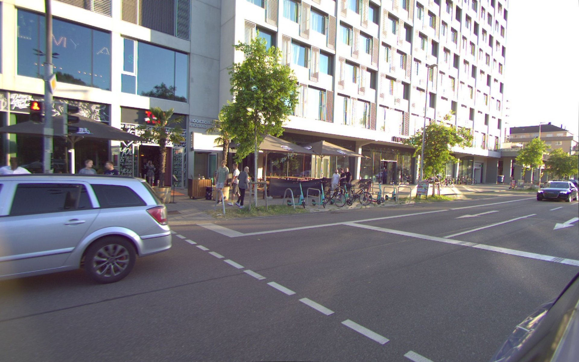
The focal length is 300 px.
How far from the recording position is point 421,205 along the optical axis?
53.4 feet

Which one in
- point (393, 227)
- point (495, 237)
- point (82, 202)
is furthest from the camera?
point (393, 227)

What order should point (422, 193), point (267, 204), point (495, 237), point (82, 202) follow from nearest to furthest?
point (82, 202), point (495, 237), point (267, 204), point (422, 193)

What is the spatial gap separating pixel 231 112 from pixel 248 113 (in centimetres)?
92

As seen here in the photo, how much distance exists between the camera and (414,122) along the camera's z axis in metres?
32.6

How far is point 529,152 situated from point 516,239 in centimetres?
4032

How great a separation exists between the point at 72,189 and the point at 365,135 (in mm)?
24676

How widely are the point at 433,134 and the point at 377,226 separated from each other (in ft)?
42.4

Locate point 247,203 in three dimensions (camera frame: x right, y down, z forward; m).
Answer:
(-1.57, 1.02, 12.28)

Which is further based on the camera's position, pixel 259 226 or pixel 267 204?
pixel 267 204

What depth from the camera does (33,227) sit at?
3685 millimetres

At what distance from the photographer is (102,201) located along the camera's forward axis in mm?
4156

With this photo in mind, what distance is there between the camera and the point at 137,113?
1701cm

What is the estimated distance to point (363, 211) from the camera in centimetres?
1312

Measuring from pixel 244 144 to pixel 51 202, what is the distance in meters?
8.46

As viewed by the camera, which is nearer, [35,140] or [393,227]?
[393,227]

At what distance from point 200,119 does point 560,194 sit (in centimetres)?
2522

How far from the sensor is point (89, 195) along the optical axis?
160 inches

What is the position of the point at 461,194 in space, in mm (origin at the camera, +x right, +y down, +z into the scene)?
(14215, 1301, 24157)

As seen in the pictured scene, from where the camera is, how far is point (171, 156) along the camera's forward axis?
2105 centimetres

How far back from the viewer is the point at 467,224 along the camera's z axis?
9.81 m

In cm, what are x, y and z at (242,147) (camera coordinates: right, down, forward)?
(-178, -119, 1233)

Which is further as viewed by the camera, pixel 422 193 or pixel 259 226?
pixel 422 193
